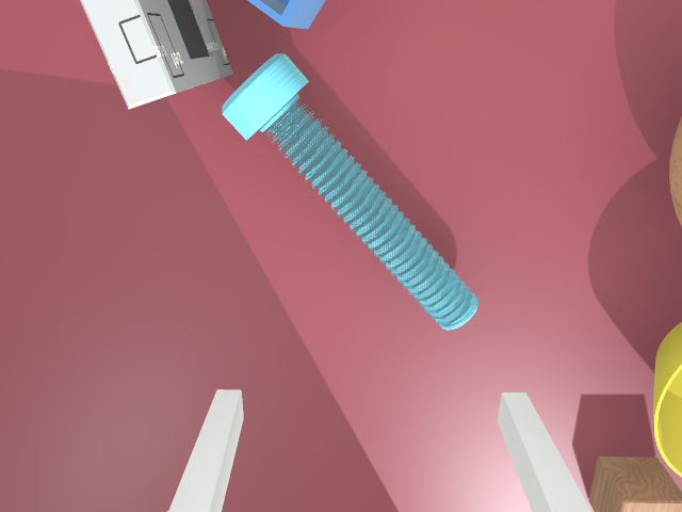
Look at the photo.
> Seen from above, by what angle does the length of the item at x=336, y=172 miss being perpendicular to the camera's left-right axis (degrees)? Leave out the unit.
44
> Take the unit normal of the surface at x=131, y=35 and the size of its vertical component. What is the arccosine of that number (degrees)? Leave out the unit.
0
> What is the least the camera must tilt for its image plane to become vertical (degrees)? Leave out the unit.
68
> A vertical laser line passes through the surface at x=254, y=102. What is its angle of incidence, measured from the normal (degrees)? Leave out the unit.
5
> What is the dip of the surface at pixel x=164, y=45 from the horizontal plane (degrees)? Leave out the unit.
90
